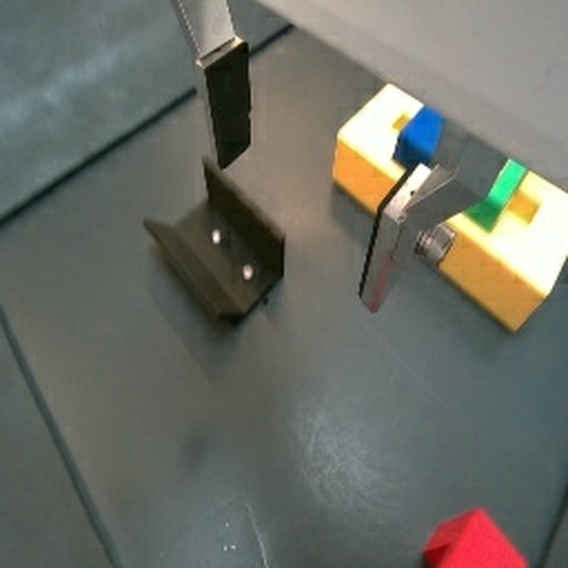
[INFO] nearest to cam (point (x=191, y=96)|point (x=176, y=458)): point (x=176, y=458)
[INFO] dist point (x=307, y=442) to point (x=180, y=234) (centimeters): 21.2
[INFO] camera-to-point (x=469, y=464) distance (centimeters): 28.5
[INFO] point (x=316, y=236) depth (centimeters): 38.8
